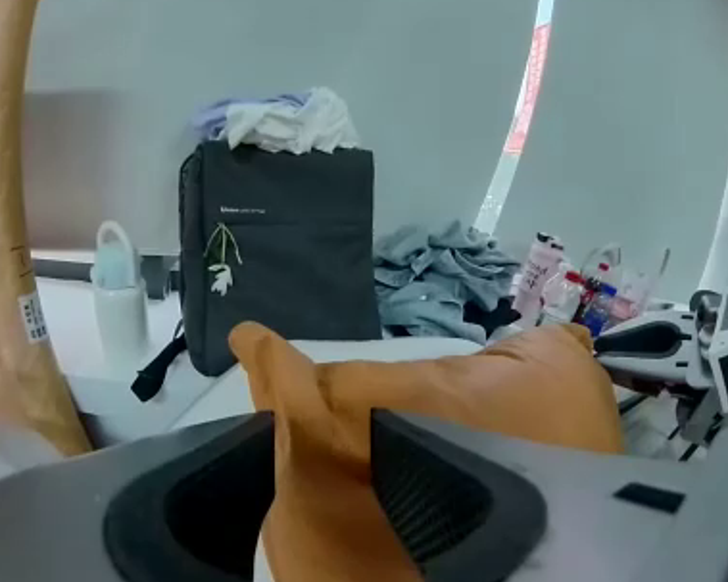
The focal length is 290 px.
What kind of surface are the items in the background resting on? A white surface
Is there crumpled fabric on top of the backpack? Yes, white and pale purple fabric is piled on top of it.
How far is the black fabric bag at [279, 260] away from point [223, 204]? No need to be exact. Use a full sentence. The straight-line distance between the black fabric bag at [279, 260] and point [223, 204] is 118 millimetres.
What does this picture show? A gripper holds a piece of orange-brown material in front of a white surface with a dark backpack, crumpled clothes, bottles and a white container with a looped handle.
